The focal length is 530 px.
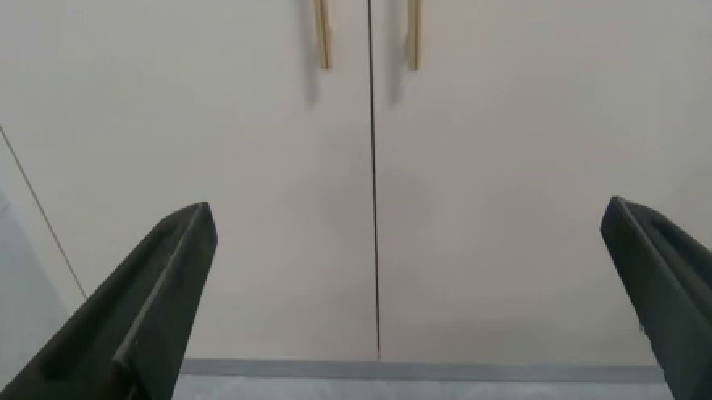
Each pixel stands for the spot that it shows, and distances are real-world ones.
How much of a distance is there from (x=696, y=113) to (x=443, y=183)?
0.841 ft

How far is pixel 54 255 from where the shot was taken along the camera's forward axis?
0.634 metres

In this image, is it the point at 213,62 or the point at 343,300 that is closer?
the point at 213,62

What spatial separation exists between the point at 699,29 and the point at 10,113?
65.6 cm

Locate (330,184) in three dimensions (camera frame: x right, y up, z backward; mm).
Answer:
(-29, 16, -569)

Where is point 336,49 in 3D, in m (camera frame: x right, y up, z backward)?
(-0.018, 0.136, -0.487)

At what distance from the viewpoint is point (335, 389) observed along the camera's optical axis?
0.822 metres

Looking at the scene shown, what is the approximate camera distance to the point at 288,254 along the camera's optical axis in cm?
62.4

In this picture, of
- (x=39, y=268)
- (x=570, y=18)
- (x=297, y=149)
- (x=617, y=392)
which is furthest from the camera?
(x=617, y=392)

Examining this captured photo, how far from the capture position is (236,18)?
475 mm

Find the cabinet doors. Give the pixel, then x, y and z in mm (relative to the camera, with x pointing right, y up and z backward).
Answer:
[375, 186], at (20, 14, -569)

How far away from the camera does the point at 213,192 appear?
22.83 inches

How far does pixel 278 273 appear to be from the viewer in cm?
64.1

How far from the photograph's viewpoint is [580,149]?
0.535m

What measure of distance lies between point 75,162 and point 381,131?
0.324 metres

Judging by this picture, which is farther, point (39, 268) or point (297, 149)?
point (39, 268)

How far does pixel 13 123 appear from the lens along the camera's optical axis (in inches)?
21.23

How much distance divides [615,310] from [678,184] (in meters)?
0.191
